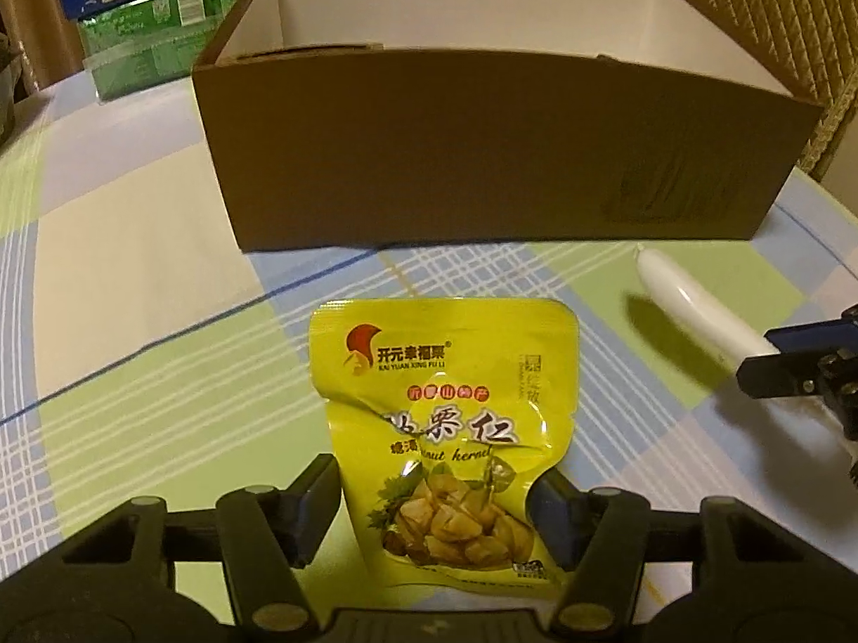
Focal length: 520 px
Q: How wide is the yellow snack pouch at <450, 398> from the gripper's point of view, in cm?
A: ~6.8 cm.
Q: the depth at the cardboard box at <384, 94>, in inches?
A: ~8.3 in.
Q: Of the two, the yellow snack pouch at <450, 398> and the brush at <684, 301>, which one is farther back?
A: The brush.
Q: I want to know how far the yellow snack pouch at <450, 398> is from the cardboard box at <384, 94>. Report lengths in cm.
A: ~14.3 cm.
